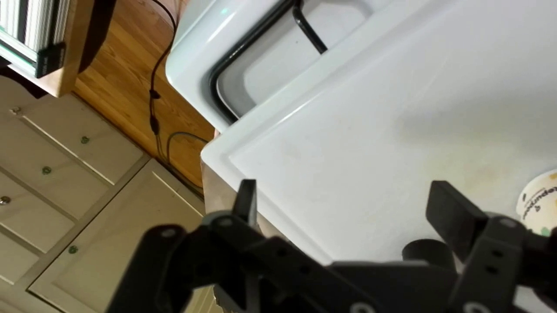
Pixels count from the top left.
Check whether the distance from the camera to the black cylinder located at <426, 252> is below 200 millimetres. no
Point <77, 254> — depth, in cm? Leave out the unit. 126.1
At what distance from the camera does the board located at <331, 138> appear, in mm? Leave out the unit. 233
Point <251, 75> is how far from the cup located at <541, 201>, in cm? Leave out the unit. 23.1
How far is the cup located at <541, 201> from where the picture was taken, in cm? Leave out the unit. 19.8
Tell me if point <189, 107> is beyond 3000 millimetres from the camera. no
